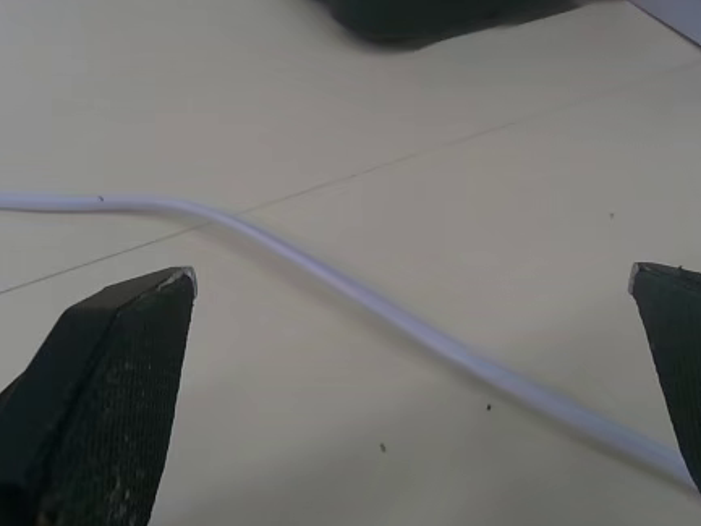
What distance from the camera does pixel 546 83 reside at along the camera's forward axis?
9.34 inches

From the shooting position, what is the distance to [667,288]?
0.301 feet

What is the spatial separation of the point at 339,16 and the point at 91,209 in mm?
121

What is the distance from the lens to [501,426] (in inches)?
5.90

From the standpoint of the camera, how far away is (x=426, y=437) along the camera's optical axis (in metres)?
0.149

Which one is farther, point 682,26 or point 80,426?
point 682,26

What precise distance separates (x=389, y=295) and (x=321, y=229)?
33 mm

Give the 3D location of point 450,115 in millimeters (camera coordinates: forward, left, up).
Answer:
(230, -36, 54)

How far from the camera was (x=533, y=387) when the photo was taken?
15.0 cm

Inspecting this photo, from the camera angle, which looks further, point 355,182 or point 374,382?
point 355,182

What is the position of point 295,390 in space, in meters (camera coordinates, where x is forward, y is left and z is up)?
(0.159, 0.013, -0.031)

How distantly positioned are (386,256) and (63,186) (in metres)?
0.116

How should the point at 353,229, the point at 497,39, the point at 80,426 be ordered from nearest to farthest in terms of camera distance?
the point at 80,426, the point at 353,229, the point at 497,39

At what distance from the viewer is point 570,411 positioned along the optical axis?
0.472 feet

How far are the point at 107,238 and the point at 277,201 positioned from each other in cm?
5.5

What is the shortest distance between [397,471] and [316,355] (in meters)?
0.037

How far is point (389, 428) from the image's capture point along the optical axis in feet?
0.498

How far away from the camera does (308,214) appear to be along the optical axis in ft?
0.658

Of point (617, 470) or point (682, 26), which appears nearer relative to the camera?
point (617, 470)

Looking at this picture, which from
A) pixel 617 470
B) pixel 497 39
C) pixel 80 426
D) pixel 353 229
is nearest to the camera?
pixel 80 426

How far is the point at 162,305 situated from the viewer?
0.295 feet

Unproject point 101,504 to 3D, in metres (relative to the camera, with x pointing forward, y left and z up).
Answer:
(0.069, 0.026, -0.025)

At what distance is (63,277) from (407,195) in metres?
0.109
